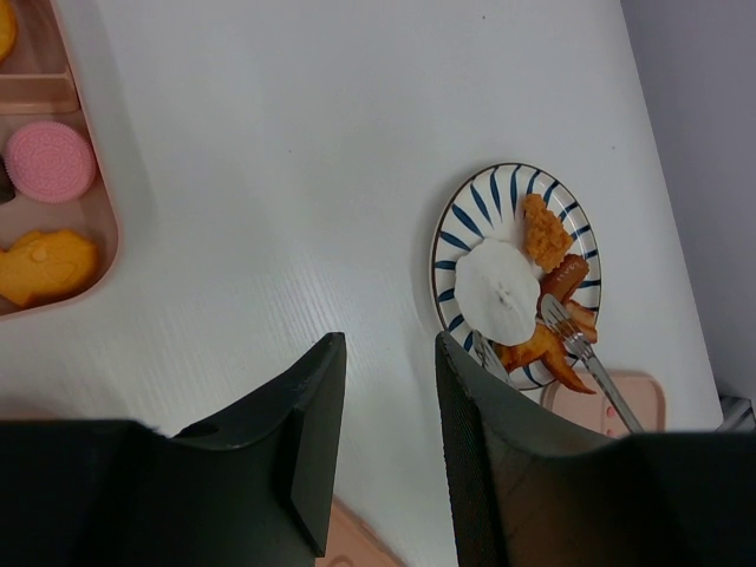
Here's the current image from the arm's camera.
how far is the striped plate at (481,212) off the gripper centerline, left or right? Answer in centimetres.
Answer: right by 8.2
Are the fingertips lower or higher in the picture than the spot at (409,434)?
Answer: higher
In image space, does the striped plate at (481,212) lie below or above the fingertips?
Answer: above
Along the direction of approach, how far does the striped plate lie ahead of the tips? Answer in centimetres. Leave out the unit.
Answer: 22.8
